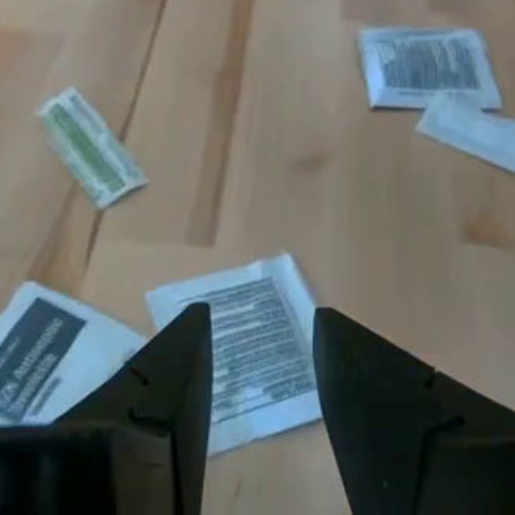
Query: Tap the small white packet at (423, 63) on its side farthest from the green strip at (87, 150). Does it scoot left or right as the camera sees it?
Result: left
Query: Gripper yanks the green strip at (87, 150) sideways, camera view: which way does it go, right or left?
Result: right
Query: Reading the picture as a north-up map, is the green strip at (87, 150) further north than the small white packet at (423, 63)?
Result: no
